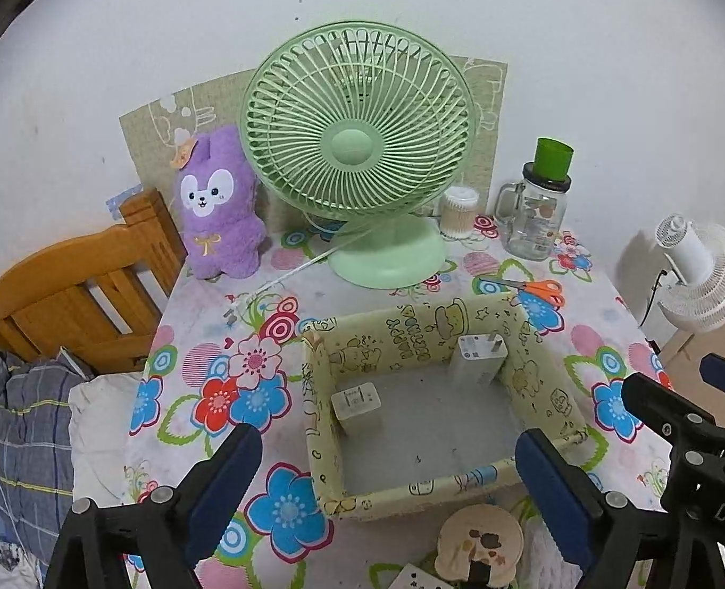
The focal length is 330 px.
How far would I have to move to get from the spot at pixel (553,401) to the spot at pixel (233,556) in a straight line in centimetres? -> 31.5 centimeters
Compute the norm of the vector from the spot at pixel (441,153) to the spot at pixel (380,252). Measure in centimetres. -> 20.3 centimeters
camera to the spot at pixel (441,153) longer than camera to the spot at pixel (492,470)? Yes or no? -> Yes
What's the as-the-crow-flies distance from the spot at pixel (243,394) to the spot at pixel (492,470) in centimetres? -> 27.0 centimeters
Taking the spot at pixel (243,394) as the reference, how far behind it is the spot at pixel (380,252) in depth in centimetres? -> 11.8 centimeters
Compare the spot at pixel (611,289) with the spot at pixel (553,401): which one is closer to the camera? -> The spot at pixel (553,401)
